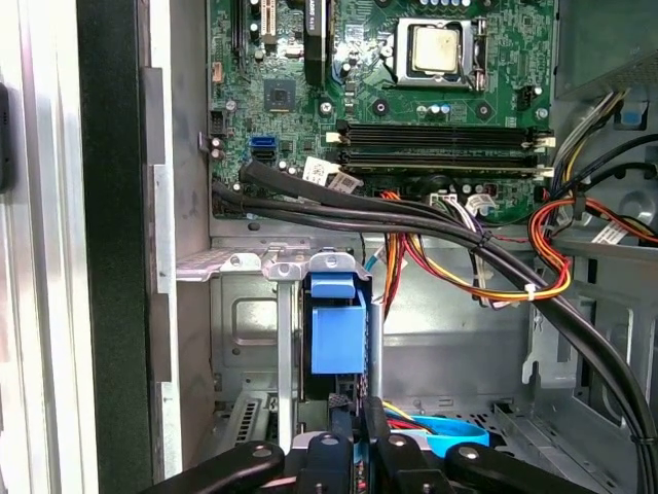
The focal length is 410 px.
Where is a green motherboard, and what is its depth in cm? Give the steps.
Position in the image: (265, 92)
Endpoints: (211, 111), (548, 111)
Span in the image = 548 - 211 = 337 px
Real span: about 23.9 cm
Depth = focal length * real span / span in the image = 410 * 23.9 / 337 = 29.1 cm
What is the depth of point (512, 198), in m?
0.30
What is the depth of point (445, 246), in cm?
31.5
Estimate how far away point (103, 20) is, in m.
0.13
